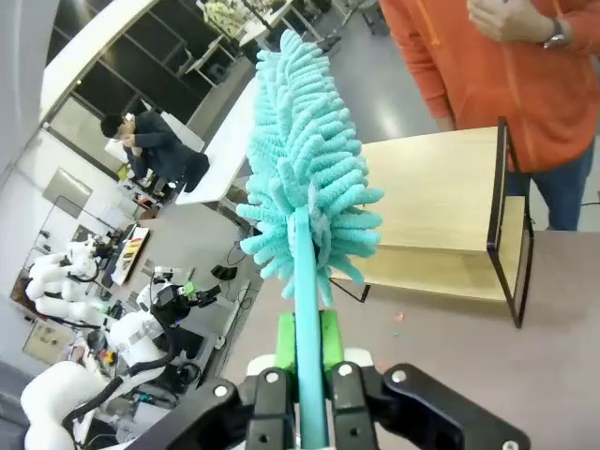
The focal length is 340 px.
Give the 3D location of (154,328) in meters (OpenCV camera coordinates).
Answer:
(-0.387, 0.260, 0.814)

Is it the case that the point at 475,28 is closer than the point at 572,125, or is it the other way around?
the point at 475,28

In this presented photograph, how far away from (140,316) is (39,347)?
235.2 centimetres

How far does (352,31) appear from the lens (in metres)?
3.926

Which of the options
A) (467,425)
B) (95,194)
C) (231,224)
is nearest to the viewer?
(467,425)

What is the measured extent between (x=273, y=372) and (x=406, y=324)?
2.248 feet

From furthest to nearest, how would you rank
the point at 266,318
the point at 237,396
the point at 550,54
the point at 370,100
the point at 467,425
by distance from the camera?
the point at 370,100 → the point at 266,318 → the point at 550,54 → the point at 237,396 → the point at 467,425

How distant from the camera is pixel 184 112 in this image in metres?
5.916

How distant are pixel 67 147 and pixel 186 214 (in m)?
2.856

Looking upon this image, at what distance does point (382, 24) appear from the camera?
3.246 meters

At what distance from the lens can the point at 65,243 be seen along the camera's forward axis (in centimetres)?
470.6

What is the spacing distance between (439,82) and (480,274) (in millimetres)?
431

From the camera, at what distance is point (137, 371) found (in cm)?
72.6

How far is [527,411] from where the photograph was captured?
1.490ft

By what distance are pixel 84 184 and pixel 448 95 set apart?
586.3 centimetres

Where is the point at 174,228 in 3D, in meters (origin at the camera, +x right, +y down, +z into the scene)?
(-1.560, -0.033, 4.019)

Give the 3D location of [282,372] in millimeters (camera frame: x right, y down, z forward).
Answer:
(-6, 47, 105)

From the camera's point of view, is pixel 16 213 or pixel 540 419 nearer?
pixel 540 419

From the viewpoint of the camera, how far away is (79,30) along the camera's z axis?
13.672 feet

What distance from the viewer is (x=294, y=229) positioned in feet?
0.508

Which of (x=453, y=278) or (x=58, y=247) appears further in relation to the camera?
(x=58, y=247)

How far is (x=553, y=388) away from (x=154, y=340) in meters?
0.938

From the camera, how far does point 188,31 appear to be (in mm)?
5640
